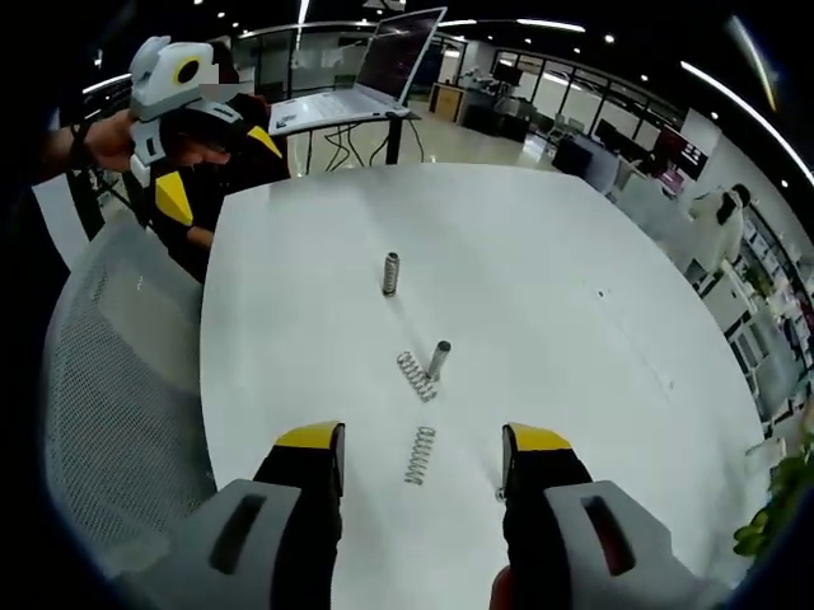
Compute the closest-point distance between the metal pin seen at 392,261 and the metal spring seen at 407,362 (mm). 74
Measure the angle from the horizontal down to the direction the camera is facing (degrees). 50
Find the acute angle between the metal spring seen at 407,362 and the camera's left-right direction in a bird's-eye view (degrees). 58
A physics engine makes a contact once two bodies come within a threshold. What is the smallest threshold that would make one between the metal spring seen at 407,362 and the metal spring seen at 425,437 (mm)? 27
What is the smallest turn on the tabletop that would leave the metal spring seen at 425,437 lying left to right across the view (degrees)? 74
